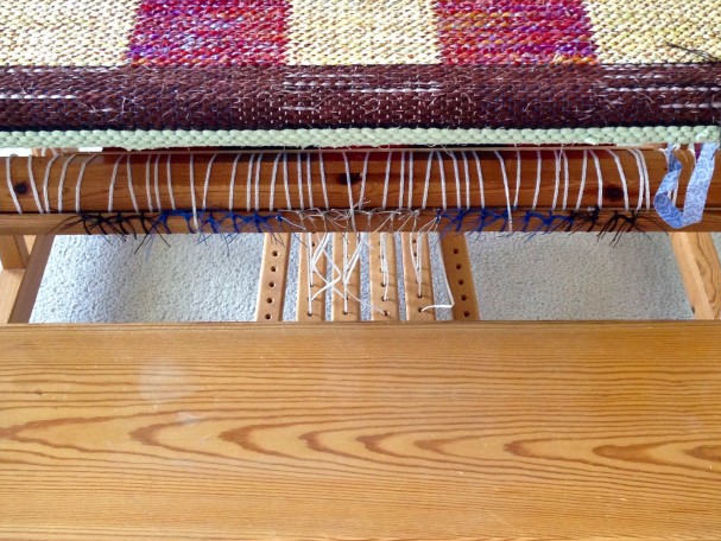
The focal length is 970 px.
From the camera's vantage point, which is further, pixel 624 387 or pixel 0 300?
pixel 0 300

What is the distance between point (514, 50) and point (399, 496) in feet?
1.45

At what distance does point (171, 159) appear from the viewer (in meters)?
1.14

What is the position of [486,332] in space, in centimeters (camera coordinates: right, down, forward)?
(14, 7, 109)

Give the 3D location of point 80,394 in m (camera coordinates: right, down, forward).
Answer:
(-0.29, 0.13, 1.04)

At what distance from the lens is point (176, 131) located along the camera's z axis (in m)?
0.84

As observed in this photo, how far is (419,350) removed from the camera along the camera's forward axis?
3.54 feet

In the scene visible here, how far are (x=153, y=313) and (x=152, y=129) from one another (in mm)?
1208

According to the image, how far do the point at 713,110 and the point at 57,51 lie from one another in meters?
0.60

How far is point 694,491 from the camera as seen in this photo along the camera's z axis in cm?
96

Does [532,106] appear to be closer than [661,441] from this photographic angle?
Yes

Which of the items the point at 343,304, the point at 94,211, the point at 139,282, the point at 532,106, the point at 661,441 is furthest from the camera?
the point at 139,282

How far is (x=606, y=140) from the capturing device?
2.80 ft

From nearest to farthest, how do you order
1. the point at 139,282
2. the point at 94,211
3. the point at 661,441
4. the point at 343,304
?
the point at 661,441
the point at 94,211
the point at 343,304
the point at 139,282

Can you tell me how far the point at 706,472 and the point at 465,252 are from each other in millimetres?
927

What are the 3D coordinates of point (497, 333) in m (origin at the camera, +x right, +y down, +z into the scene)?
(0.15, 0.07, 1.09)

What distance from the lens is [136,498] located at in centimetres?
95

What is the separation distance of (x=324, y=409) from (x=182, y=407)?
0.15 metres

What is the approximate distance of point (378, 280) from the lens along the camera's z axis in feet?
5.71

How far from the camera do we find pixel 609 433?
39.4 inches

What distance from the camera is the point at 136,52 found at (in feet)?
2.94

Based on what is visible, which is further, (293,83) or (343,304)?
(343,304)

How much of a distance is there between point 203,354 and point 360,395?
18 centimetres
